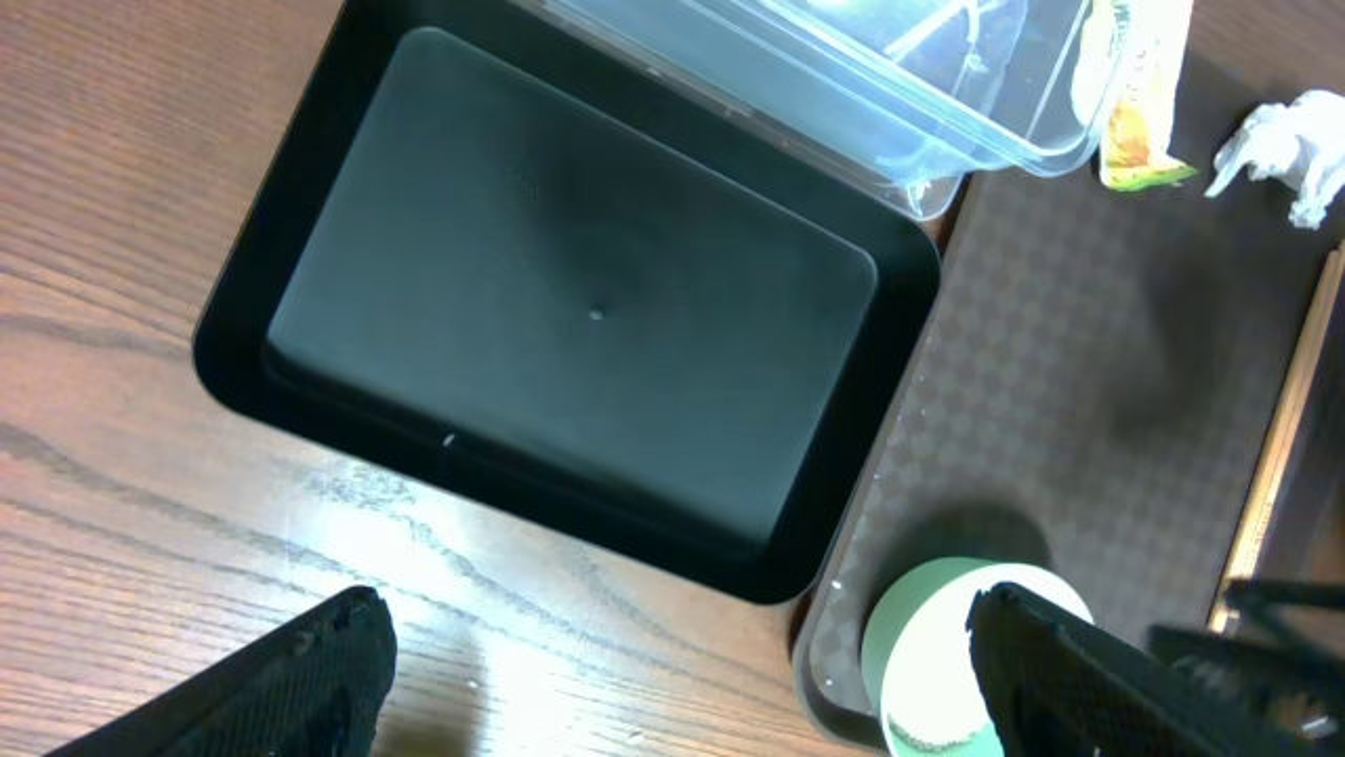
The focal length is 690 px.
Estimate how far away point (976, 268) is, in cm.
35.9
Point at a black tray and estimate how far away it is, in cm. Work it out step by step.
Position in the image: (562, 303)
Edge pixels: (273, 166), (879, 422)
Apparent span = sqrt((879 - 273)^2 + (422 - 166)^2) = 658 px
Physical span: about 28.9 cm
Distance = focal length * physical span / apparent span = 690 * 28.9 / 658 = 30.3 cm
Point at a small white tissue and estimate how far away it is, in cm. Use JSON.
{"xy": [1287, 144], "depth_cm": 37.8}
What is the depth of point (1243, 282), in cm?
39.7
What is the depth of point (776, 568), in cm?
33.4
